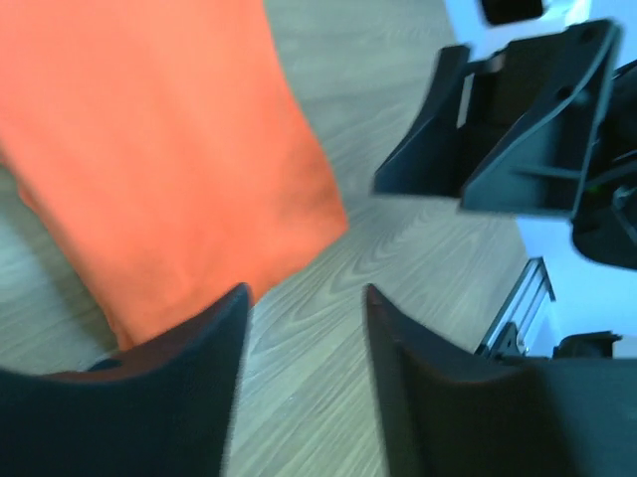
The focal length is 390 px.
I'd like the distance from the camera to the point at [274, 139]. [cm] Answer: 28.8 cm
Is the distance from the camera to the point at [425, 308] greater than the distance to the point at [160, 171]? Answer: yes
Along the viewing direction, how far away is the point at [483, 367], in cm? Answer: 7.0 cm
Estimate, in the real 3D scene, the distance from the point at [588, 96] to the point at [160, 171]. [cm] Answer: 22.8 cm
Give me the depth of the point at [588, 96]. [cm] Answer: 19.4 cm
